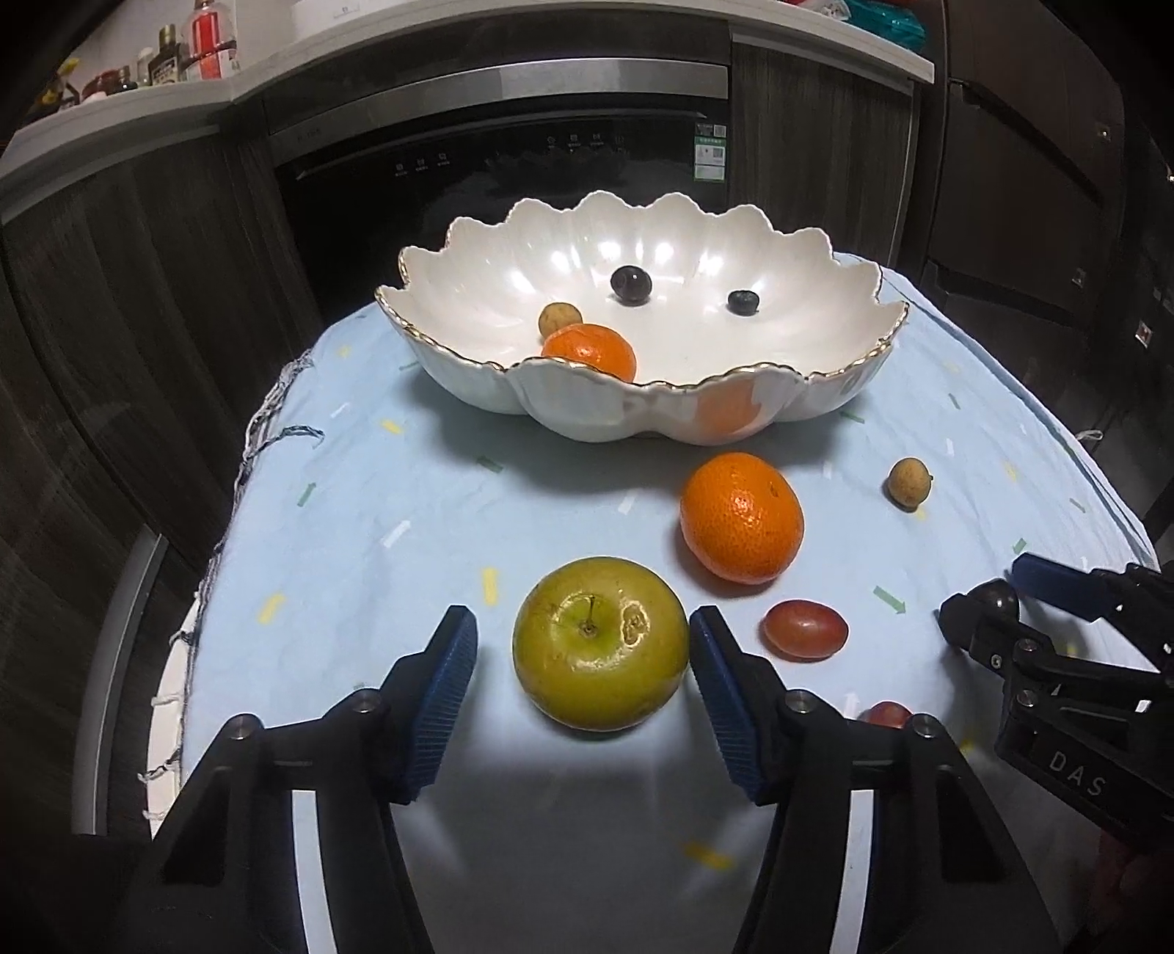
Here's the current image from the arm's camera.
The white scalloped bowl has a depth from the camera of 26.0 centimetres.
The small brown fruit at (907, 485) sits 15.9 centimetres from the camera.
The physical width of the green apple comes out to 4.4 centimetres.
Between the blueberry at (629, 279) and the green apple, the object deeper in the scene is the blueberry.
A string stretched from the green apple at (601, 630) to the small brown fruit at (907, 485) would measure 15.4 centimetres.
